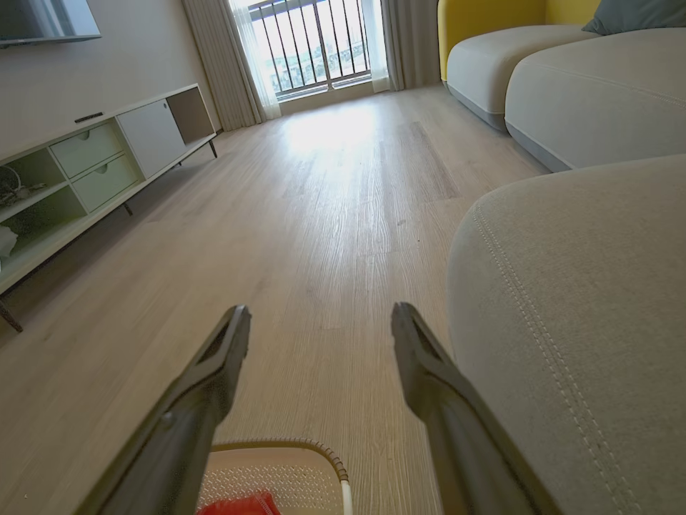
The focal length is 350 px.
* **depth at pixel [476, 172]:** 131 cm
* **depth at pixel [36, 133]:** 145 cm
* **depth at pixel [208, 91]:** 304 cm
* **depth at pixel [614, 254]:** 29 cm
* **depth at pixel [16, 290]:** 133 cm
* **depth at pixel [286, 41]:** 305 cm
* **pixel [112, 422] z distance from camera:** 69 cm
